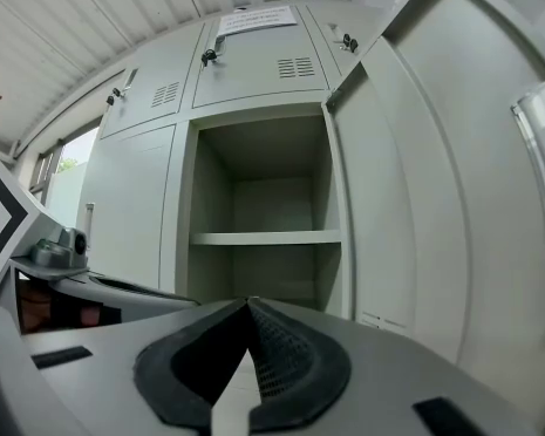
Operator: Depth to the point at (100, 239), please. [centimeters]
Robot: 26.0
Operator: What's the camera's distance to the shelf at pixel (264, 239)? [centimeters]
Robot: 28.6
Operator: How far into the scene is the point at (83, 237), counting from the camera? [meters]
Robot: 0.105
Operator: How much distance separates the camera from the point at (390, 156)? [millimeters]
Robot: 168
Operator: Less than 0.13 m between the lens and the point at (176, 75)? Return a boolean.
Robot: false
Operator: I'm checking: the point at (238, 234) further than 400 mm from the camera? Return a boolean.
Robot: false
